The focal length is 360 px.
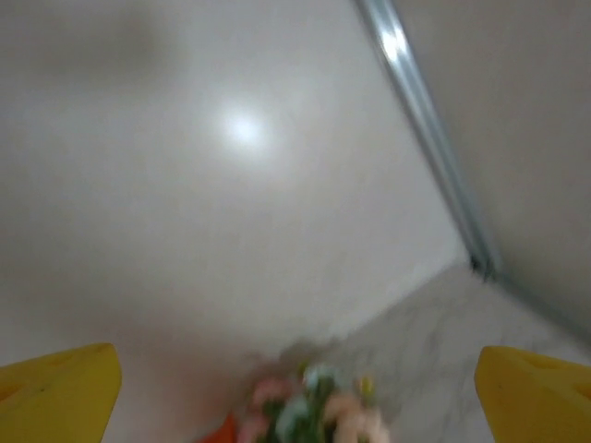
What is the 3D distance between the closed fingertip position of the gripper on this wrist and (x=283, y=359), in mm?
637

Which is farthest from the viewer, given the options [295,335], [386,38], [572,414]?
[295,335]

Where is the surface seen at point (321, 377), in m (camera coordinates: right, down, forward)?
(0.043, 0.250, 0.593)

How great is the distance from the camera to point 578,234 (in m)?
0.418

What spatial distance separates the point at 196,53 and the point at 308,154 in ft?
0.685

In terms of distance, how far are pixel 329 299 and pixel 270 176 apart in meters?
0.258

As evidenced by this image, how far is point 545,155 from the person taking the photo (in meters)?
0.392

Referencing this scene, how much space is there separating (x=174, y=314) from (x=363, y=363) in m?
0.334

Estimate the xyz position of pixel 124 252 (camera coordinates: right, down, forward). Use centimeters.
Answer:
(-25.5, 4.2, 54.0)

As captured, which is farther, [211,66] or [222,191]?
[222,191]

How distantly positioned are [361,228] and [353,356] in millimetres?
234

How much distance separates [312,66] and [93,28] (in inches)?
10.99

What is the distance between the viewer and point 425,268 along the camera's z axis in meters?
0.697

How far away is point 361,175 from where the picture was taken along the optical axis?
0.596m

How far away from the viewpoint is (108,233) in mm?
523

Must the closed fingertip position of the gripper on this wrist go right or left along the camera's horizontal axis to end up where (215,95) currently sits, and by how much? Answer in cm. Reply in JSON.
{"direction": "left", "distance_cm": 10.9}

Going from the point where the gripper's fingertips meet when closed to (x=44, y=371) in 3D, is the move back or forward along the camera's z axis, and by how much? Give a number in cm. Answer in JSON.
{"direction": "back", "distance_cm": 1.8}

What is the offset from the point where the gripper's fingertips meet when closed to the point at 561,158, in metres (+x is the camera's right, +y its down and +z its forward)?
(0.276, -0.105, 0.280)

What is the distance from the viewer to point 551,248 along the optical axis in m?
0.481

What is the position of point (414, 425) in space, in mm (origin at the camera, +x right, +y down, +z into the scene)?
(167, 283, 507)

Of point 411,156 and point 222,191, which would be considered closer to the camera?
point 222,191

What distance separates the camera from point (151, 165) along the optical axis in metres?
0.505

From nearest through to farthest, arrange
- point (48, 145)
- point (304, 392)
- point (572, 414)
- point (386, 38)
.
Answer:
point (572, 414), point (48, 145), point (386, 38), point (304, 392)

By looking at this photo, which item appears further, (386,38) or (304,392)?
(304,392)

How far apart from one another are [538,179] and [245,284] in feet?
1.456

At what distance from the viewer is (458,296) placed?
63.4 cm

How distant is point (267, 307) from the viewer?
2.097ft
